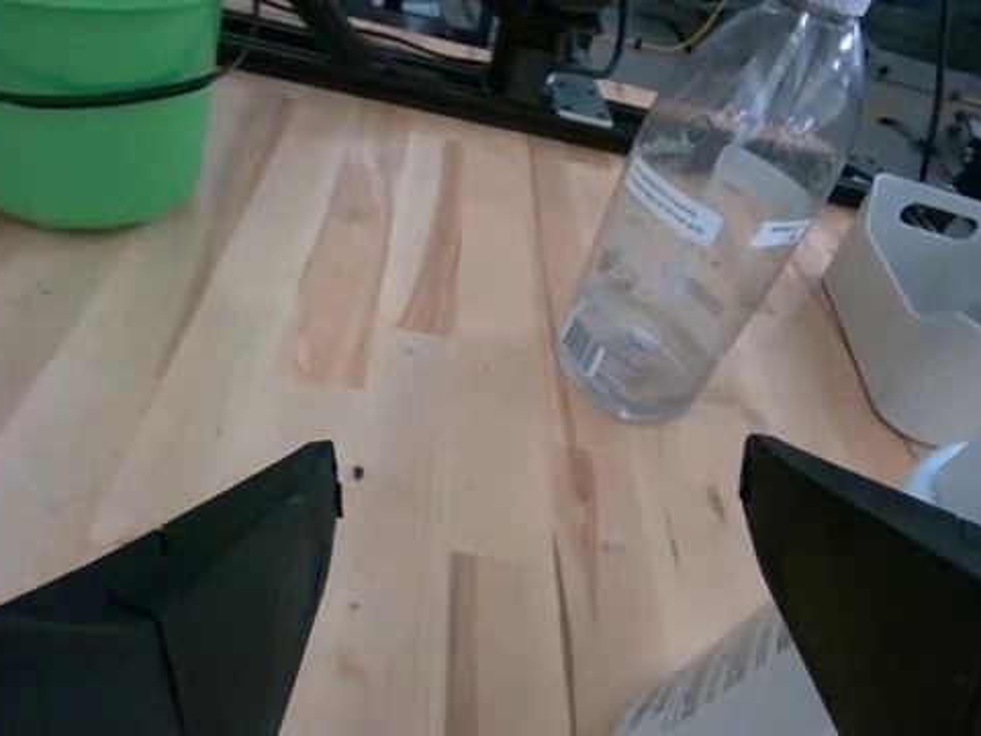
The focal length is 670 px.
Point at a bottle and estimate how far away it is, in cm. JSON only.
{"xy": [751, 123], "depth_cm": 24.4}
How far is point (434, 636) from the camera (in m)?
0.240
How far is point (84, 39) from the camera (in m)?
0.262
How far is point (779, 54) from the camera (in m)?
0.236
